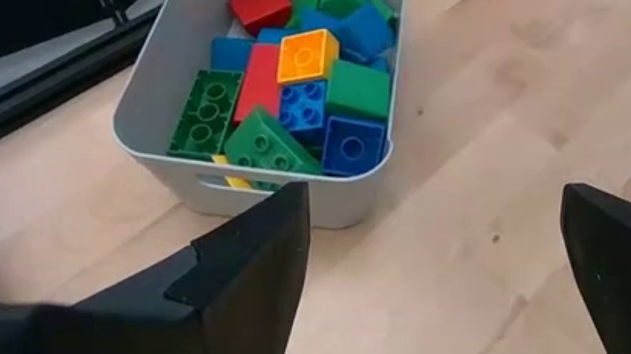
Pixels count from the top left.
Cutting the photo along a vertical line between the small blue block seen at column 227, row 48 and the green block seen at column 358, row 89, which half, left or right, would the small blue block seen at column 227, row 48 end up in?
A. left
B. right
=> A
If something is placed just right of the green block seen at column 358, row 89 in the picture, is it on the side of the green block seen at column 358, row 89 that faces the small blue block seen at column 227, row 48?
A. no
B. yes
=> A
